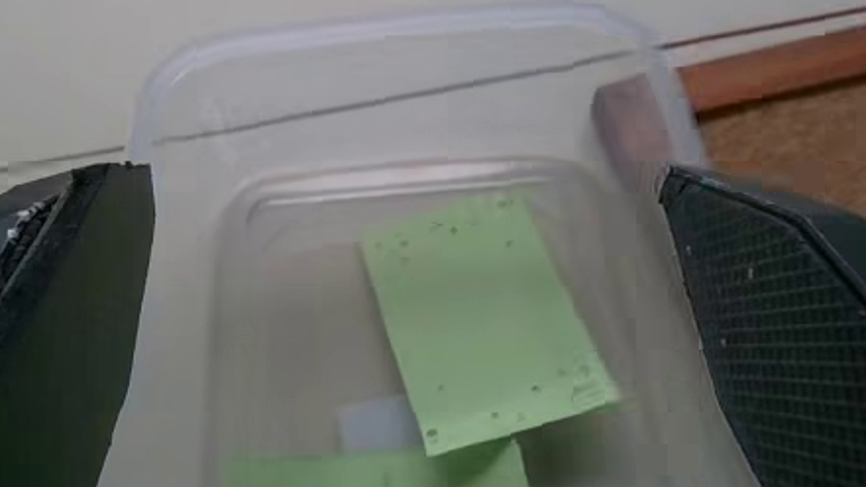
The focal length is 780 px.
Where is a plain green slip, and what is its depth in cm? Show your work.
Location: (489, 321)
Edges: (448, 208), (524, 429)
Size in the image = √((524 − 448)² + (429 − 208)²) = 234 px
Actual size ≈ 6.3 cm
Depth = focal length × actual size / size in the image = 780 × 6.3 / 234 = 21.0 cm
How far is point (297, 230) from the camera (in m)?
0.226
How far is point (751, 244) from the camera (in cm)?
8.1
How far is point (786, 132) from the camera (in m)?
0.223
